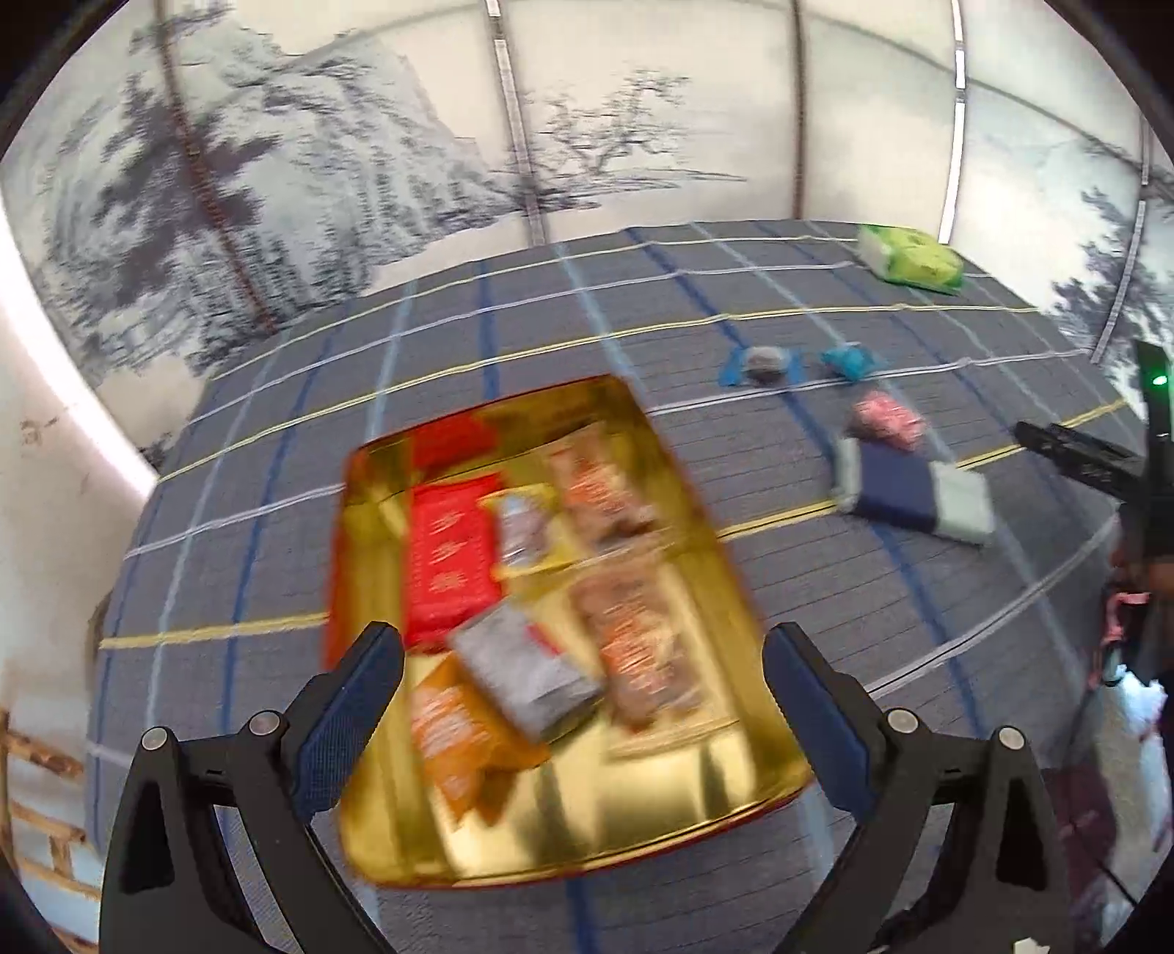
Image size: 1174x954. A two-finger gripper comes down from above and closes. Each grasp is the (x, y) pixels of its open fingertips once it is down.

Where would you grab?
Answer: [[809, 365], [884, 377]]

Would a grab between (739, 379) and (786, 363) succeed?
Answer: Yes

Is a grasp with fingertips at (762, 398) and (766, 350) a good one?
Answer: Yes

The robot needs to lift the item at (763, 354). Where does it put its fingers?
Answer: [[735, 367], [794, 380]]

